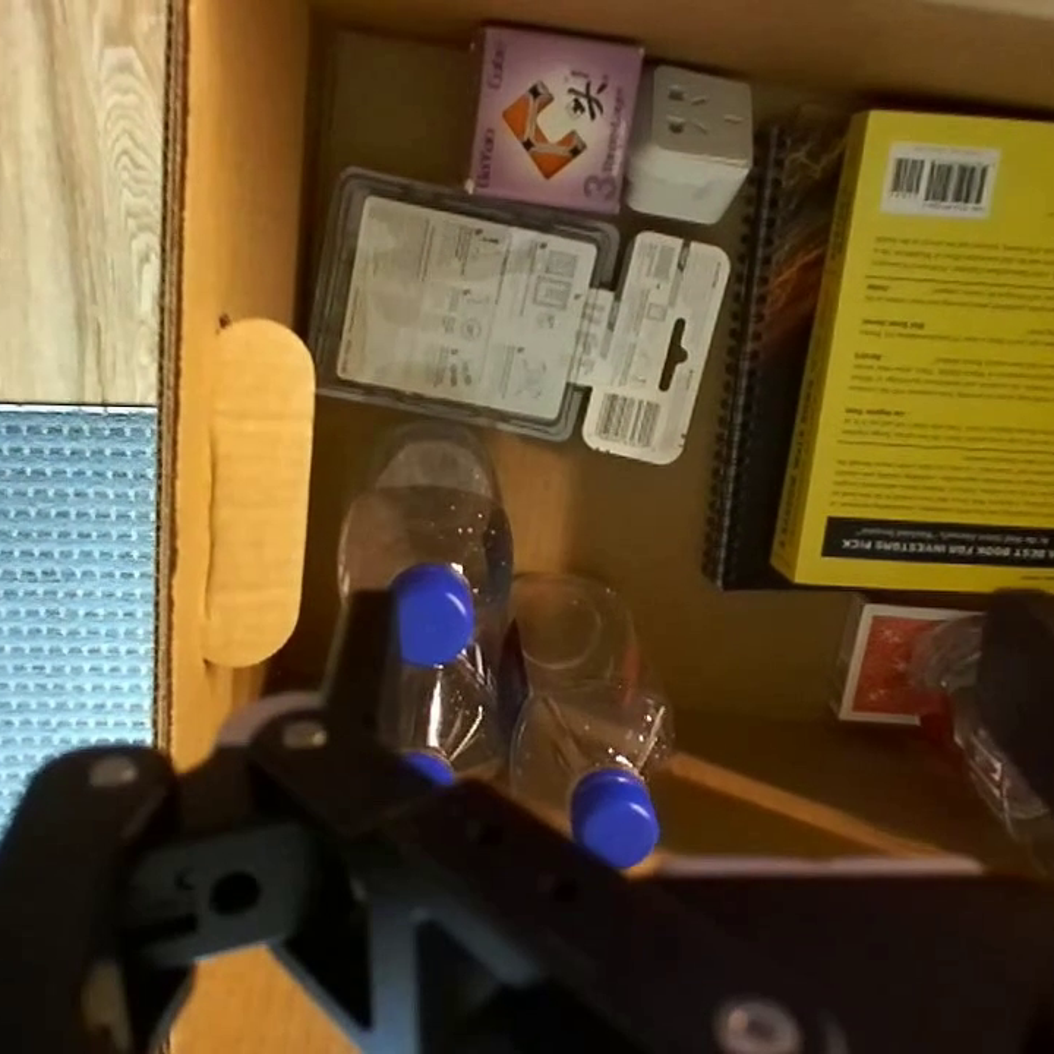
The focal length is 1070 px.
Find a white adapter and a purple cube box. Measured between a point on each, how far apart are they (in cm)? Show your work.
White adapter: at (691, 138), depth ≈ 42.3 cm
Purple cube box: at (555, 117), depth ≈ 40.9 cm
Offset across the image ≈ 5.4 cm
Depth offset = 42.3 - 40.9 = 1.4 cm
Distance = √(offset across the image² + depth offset²) = √(5.4² + 1.4²) = 5.6 cm
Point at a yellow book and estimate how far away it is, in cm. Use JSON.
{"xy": [975, 352], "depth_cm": 47.0}
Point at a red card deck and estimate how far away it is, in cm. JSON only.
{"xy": [889, 662], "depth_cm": 54.3}
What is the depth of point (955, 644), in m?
0.538
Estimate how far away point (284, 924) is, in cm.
11.6
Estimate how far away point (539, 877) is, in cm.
8.7
